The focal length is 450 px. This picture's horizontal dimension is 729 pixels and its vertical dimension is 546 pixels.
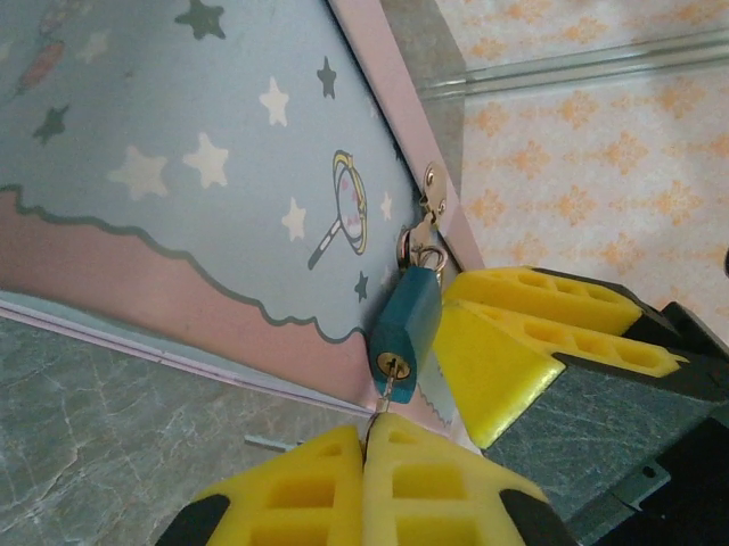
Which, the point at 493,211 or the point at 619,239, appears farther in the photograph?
the point at 493,211

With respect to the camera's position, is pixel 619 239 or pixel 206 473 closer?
pixel 206 473

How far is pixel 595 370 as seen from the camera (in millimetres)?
106

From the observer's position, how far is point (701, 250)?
1.897ft

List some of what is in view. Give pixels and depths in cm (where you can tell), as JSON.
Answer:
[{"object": "padlock", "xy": [408, 324], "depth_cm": 9.8}, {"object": "thin key", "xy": [387, 393]}, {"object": "pale-blue tin", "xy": [194, 171]}]

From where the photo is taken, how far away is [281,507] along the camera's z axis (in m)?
0.068

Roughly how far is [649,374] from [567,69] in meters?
0.663

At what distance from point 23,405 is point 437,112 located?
1.711ft

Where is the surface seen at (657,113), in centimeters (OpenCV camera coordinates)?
(41.1, -22.1, 61.0)

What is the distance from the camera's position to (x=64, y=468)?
0.164 m

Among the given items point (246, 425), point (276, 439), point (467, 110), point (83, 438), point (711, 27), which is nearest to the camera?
point (83, 438)

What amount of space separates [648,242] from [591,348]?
1.937 feet

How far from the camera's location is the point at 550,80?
25.83 inches

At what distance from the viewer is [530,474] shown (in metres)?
0.120

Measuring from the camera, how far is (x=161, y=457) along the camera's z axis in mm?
203

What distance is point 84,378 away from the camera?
0.559 ft

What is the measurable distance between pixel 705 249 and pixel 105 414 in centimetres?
68.7

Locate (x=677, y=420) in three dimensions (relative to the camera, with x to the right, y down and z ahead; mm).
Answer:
(77, 35, 107)
